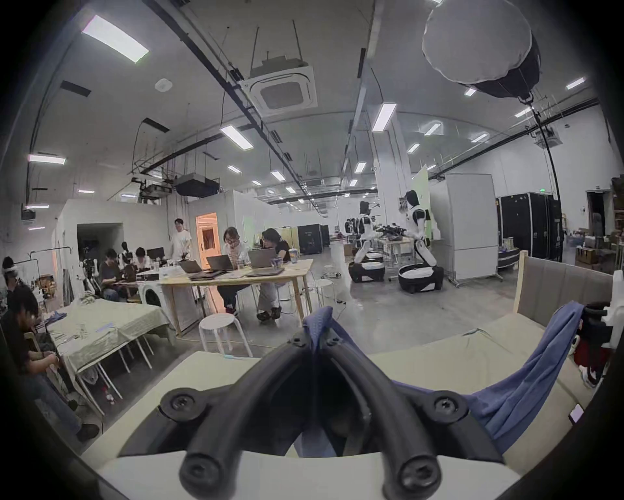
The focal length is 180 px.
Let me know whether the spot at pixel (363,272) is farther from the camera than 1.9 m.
yes
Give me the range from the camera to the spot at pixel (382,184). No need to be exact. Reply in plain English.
The spot at pixel (382,184) has a depth from the camera of 5.2 m.
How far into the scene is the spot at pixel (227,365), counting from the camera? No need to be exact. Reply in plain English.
In camera coordinates, the spot at pixel (227,365) has a depth of 0.7 m.
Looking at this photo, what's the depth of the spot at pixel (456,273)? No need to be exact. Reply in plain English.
The estimated depth of the spot at pixel (456,273) from the camera is 2.4 m.
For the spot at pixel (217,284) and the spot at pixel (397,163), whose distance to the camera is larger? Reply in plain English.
Between the spot at pixel (217,284) and the spot at pixel (397,163), the one lying at greater depth is the spot at pixel (397,163).
